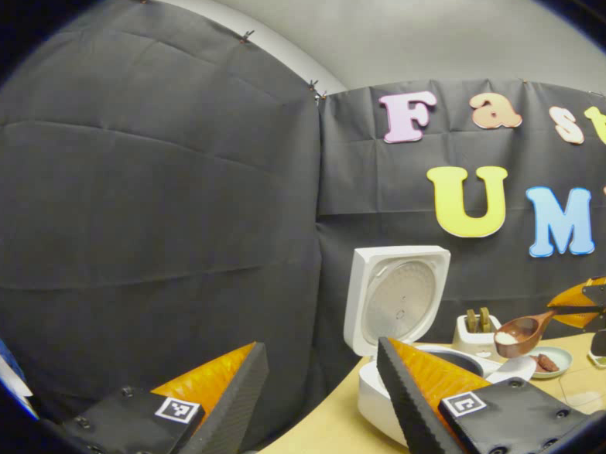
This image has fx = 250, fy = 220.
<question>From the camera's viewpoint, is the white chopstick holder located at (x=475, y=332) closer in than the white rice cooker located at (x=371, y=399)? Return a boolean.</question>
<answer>False</answer>
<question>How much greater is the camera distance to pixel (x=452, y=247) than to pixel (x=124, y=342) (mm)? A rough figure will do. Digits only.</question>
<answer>406</answer>
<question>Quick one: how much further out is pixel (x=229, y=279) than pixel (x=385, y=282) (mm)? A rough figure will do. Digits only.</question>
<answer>328</answer>
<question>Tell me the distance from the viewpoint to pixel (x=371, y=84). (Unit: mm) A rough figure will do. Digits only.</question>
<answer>2628</answer>
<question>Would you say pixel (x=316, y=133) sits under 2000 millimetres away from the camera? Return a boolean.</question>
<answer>True</answer>
